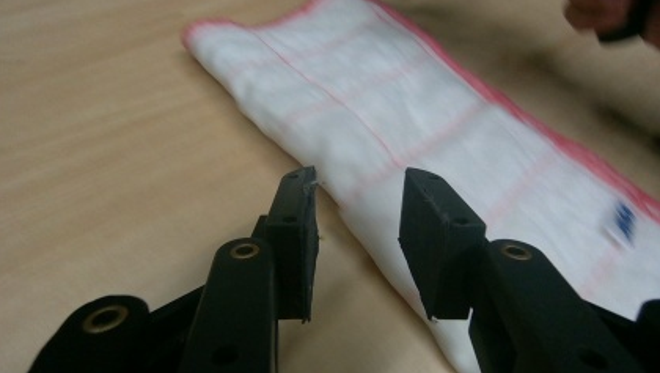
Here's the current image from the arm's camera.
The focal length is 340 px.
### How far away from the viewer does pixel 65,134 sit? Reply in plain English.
Pixel 65,134 appears at a camera distance of 16.1 centimeters.

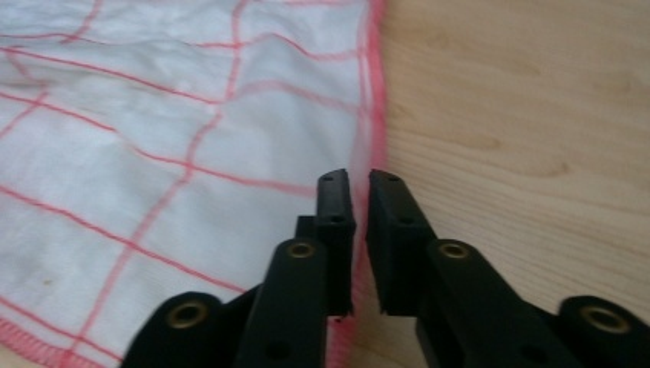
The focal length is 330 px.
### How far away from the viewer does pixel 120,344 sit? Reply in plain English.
Pixel 120,344 appears at a camera distance of 12.6 centimeters.

